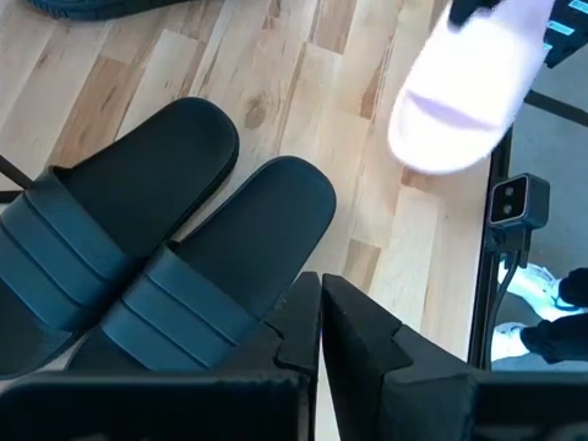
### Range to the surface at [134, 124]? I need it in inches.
14.0

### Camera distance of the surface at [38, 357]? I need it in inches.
10.7

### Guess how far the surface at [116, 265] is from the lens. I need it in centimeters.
26.2

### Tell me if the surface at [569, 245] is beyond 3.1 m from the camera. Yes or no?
No.

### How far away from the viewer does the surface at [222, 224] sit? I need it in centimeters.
32.1

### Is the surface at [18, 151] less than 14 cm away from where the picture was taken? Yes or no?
No.

